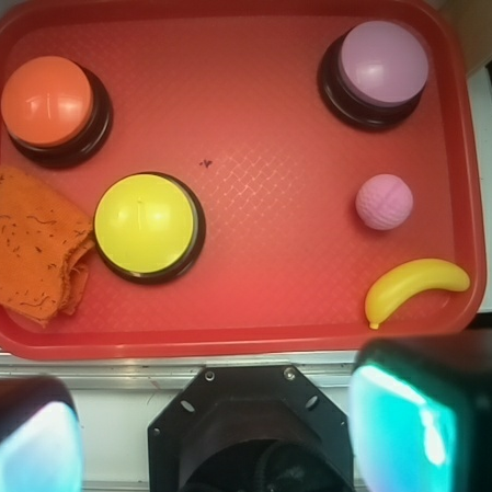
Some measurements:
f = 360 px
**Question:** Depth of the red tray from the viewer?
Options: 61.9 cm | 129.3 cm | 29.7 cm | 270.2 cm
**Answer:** 29.7 cm

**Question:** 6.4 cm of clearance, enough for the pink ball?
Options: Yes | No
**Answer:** Yes

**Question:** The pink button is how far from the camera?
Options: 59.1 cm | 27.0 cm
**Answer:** 27.0 cm

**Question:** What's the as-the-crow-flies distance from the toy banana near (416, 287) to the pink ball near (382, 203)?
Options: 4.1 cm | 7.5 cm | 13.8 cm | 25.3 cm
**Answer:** 7.5 cm

